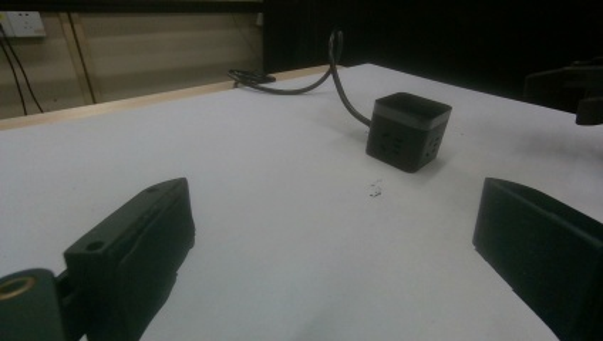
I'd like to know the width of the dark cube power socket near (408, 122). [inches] Maybe 2.8 in.
